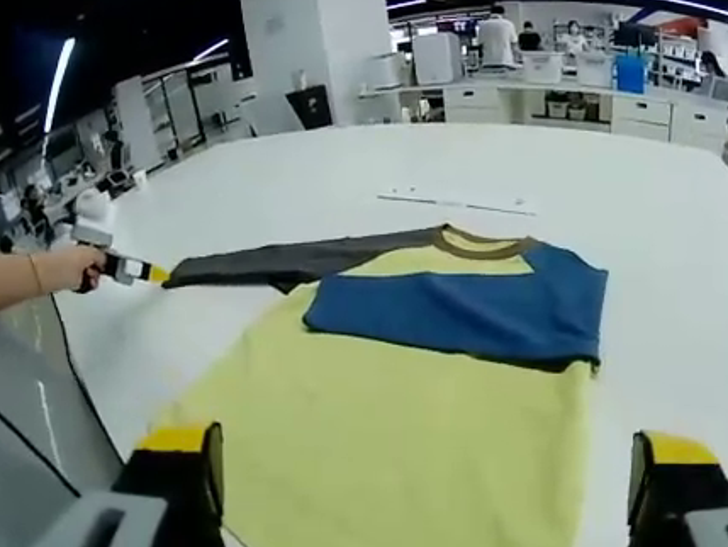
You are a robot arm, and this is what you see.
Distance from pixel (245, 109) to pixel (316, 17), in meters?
About 1.378 meters apart.
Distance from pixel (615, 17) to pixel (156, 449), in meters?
About 7.039 meters apart.
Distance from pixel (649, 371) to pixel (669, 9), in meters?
About 6.977 meters apart.
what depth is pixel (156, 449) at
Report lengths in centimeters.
8.1 centimeters or so.
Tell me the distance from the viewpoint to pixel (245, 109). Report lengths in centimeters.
345.9 centimeters, roughly.
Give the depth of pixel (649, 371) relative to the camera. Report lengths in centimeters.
I'd say 22.3 centimeters.
